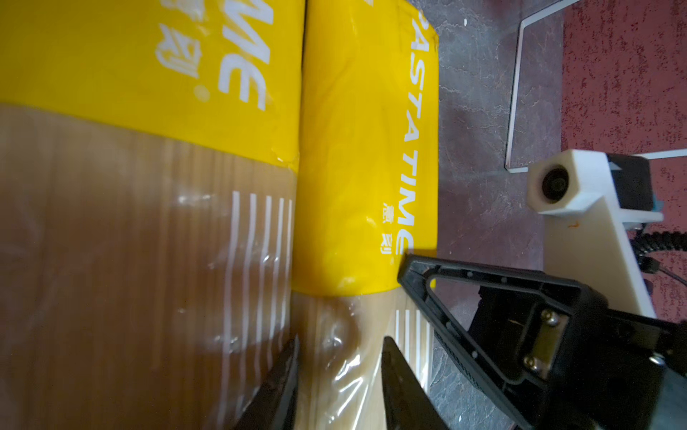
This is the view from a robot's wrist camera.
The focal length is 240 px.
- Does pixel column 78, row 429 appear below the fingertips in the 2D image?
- yes
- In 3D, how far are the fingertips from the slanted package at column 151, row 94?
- roughly 97 millimetres
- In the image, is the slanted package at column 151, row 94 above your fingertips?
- yes
